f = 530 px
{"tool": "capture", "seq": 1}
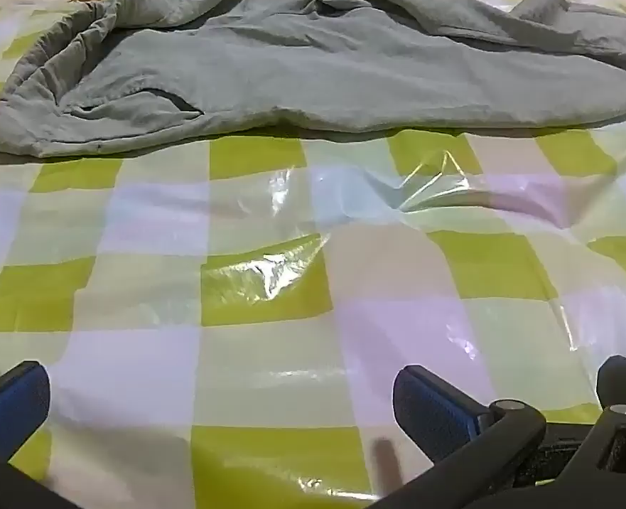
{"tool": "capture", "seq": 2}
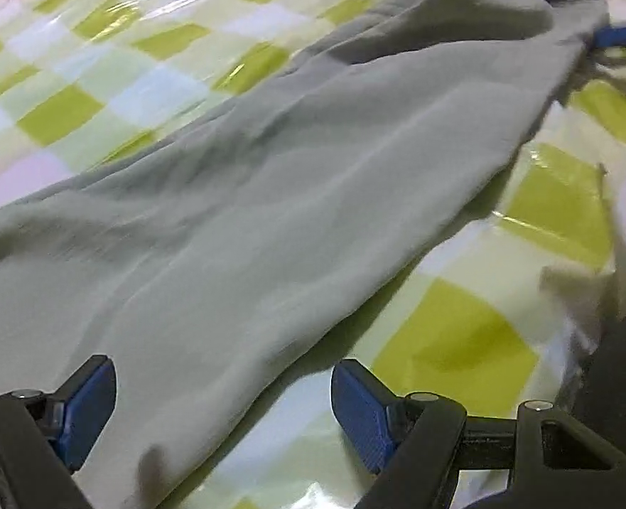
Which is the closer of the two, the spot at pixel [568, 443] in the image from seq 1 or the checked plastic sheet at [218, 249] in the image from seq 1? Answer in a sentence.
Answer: That would be the spot at pixel [568, 443] in the image from seq 1.
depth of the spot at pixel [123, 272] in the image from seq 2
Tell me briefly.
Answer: Depth: 9.6 inches.
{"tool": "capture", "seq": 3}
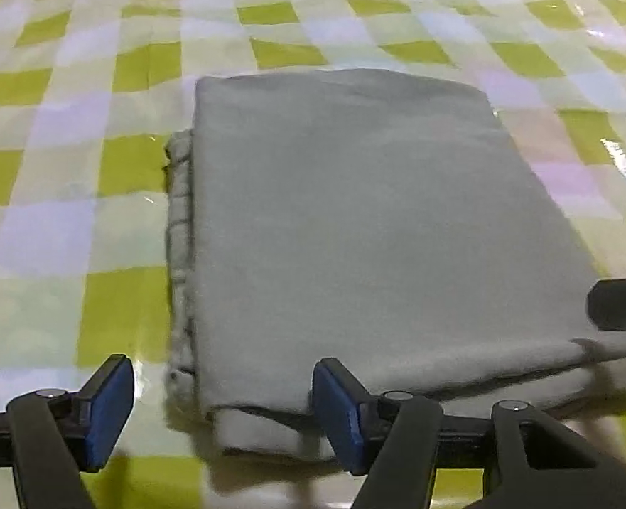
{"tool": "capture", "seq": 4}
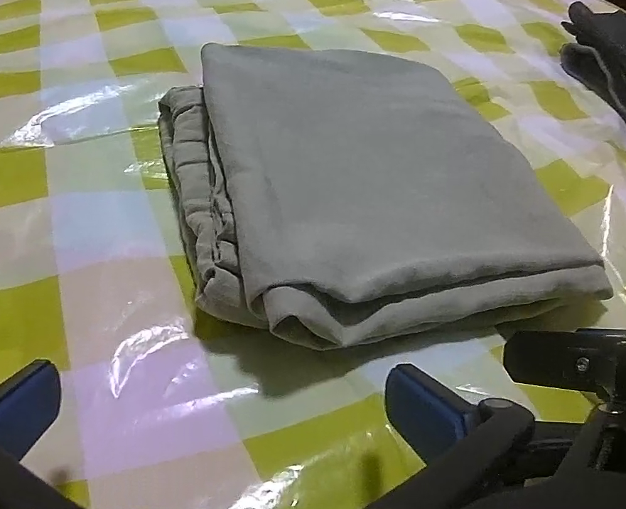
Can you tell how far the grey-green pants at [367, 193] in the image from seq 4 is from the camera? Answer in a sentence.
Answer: The camera is 10.3 inches from the grey-green pants at [367, 193] in the image from seq 4.
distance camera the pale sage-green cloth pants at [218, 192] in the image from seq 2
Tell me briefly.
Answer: 10.6 inches, roughly.
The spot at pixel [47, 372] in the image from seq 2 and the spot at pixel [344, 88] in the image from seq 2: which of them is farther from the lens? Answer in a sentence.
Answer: That would be the spot at pixel [344, 88] in the image from seq 2.
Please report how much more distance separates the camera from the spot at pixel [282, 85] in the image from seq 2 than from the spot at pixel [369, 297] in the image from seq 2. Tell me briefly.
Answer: Approximately 3.8 inches.
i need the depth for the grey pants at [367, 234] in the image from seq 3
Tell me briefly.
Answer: 8.9 inches or so.
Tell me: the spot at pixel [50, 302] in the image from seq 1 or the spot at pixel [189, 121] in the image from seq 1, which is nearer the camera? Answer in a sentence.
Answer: It's the spot at pixel [50, 302] in the image from seq 1.
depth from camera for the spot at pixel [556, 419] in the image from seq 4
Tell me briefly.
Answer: Roughly 7.8 inches from the viewpoint.
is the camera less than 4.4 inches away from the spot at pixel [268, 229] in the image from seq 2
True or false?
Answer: false
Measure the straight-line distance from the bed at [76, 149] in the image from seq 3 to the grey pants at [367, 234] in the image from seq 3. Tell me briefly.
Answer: Close to 8.0 inches.
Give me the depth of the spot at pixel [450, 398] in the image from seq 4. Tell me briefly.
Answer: Roughly 4.7 inches from the viewpoint.
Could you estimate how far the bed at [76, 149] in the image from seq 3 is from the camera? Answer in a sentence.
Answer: The depth is 12.3 inches.
